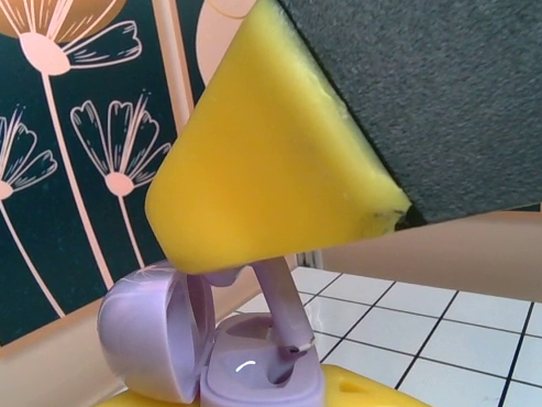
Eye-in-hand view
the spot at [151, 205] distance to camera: 72 millimetres
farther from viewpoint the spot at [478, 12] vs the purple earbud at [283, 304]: the purple earbud at [283, 304]
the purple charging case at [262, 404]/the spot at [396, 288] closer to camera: the purple charging case at [262, 404]
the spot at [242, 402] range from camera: 61 millimetres
